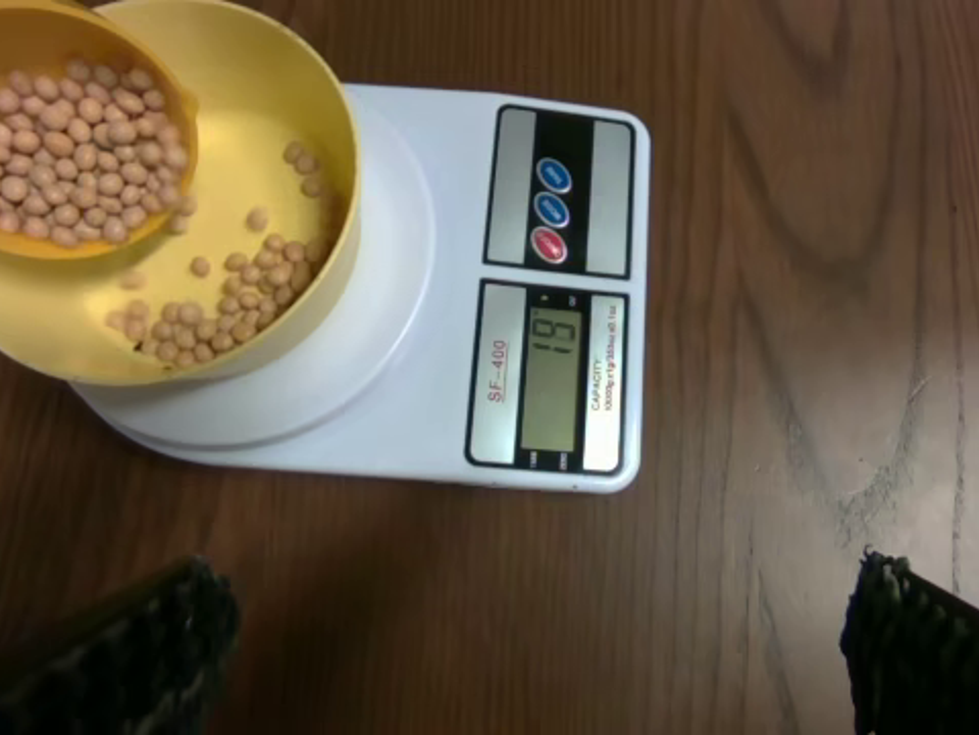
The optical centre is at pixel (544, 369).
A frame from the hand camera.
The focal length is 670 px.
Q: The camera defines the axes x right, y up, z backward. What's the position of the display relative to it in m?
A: [0.002, 0.016, -0.244]
